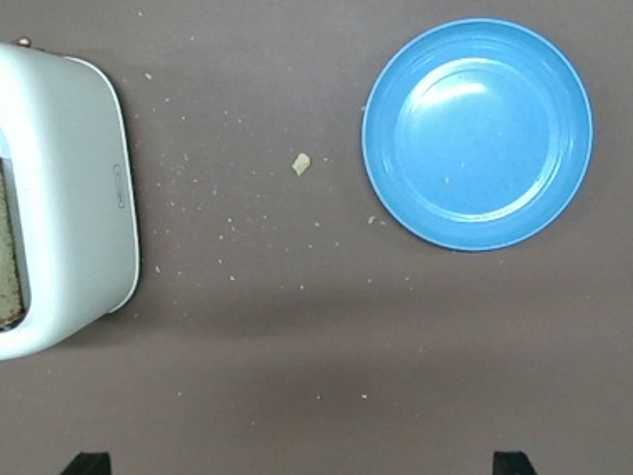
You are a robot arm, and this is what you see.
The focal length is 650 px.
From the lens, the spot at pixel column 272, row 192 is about 593 mm away.
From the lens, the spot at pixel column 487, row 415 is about 611 mm away.
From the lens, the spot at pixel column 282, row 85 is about 579 mm away.
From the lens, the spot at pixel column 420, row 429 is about 617 mm away.
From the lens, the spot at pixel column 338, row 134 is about 582 mm away.
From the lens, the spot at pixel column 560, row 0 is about 552 mm away.
